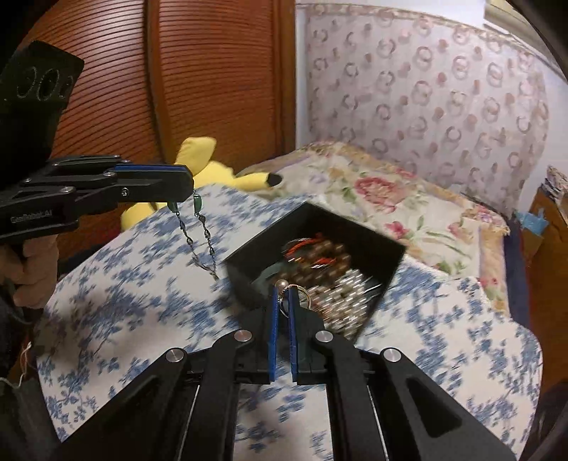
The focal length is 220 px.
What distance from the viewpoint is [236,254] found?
0.20 m

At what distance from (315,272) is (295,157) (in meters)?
1.04

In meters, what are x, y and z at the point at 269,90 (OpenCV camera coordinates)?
(-0.075, -0.817, 1.002)

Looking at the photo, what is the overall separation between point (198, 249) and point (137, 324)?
0.13 metres

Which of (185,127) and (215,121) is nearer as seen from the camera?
(185,127)

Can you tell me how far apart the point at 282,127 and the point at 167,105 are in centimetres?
75.6

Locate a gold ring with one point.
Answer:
[300, 296]

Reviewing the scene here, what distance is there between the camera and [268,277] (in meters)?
0.23

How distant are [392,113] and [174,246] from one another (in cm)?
194.0

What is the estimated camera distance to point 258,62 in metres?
0.85

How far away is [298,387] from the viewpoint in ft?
0.50

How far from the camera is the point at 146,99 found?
58.2cm

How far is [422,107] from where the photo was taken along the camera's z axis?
126.8cm

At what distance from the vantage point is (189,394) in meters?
0.06

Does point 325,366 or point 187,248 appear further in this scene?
point 187,248

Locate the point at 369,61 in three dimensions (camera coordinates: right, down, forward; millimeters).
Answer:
(737, -1513, 1294)

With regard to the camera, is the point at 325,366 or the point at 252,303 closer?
the point at 325,366

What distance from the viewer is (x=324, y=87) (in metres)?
1.70
